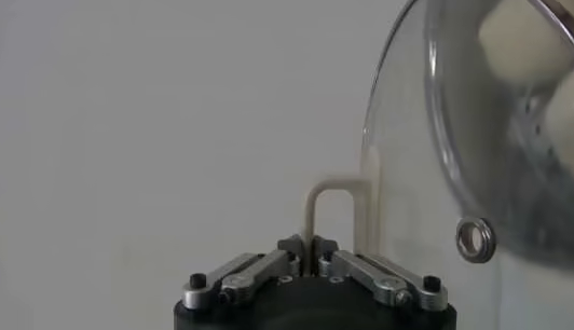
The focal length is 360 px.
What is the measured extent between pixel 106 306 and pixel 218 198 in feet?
0.83

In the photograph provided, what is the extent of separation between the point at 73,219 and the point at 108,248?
73mm

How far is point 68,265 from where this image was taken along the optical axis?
0.56 meters

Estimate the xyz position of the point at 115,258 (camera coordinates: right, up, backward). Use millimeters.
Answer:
(-273, -149, -565)

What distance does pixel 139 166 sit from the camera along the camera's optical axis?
1.836 ft

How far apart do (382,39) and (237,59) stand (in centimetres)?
22.9

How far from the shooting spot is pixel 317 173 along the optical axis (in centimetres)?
55.7

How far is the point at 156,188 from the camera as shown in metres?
0.56

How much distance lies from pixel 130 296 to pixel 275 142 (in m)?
0.34

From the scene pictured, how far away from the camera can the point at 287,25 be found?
548 millimetres

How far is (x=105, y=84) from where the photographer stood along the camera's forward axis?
55.4 cm

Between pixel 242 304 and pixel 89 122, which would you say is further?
pixel 89 122

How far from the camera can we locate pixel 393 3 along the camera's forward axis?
21.73 inches

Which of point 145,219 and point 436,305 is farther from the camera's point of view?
point 145,219

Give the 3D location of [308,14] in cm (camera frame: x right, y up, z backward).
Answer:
(3.3, 23.4, -54.8)

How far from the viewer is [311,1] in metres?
0.55

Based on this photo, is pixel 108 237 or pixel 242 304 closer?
pixel 242 304

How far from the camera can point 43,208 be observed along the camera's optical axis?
564 millimetres

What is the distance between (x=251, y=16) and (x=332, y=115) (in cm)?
19.9

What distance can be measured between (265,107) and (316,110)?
7.9cm

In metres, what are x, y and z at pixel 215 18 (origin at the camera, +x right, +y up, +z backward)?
(-0.112, 0.227, -0.545)
